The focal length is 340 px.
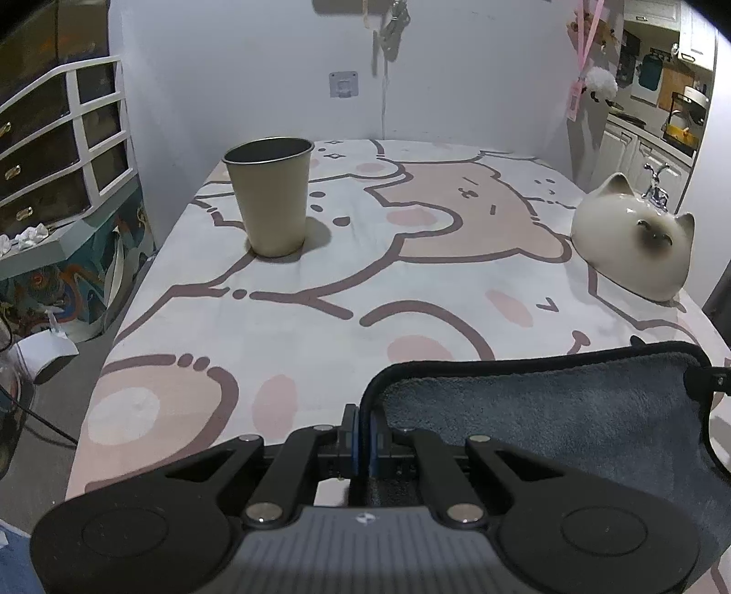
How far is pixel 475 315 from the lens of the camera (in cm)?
27.3

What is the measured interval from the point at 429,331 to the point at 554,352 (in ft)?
0.353

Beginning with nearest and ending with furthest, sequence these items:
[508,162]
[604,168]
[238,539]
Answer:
[238,539]
[508,162]
[604,168]

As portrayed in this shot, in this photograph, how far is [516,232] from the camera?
1.256 feet

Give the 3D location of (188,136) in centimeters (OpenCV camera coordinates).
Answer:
(-37.8, -42.6, 57.2)

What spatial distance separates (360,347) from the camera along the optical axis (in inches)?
9.71

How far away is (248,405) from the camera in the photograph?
0.209 metres

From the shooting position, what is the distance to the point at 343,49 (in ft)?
1.600

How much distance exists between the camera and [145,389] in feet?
0.695

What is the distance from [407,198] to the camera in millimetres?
425

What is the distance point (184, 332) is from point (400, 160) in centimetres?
47.4

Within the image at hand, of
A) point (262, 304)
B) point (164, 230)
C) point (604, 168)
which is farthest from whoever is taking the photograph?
point (604, 168)

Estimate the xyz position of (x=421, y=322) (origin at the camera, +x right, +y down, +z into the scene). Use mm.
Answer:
(45, -9, 266)

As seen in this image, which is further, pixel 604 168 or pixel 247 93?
pixel 604 168

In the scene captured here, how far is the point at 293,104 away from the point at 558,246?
1.835 ft

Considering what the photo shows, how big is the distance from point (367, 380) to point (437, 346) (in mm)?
61

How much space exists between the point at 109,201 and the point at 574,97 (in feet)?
3.421

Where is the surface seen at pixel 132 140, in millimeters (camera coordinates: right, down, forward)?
(-518, -434, 538)

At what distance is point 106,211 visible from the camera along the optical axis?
49.2cm

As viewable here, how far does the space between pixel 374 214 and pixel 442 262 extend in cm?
11.6

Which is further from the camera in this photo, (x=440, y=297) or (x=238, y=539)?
(x=440, y=297)

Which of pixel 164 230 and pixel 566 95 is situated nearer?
pixel 566 95

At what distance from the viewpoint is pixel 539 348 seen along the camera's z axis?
251 mm
